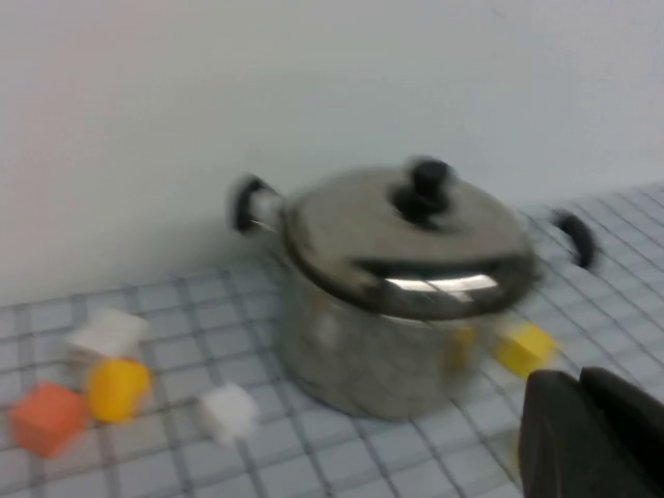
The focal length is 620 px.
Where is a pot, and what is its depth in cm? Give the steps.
Location: (409, 264)
Edges: (286, 301), (537, 273)
Apparent span = sqrt((537 - 286)^2 + (301 - 273)^2) = 253 px
Real span ≈ 20.3 cm
Depth = focal length * real span / apparent span = 620 * 20.3 / 253 = 49.7 cm
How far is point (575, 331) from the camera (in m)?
0.69
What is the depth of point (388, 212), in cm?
51.0
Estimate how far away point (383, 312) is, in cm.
46.2
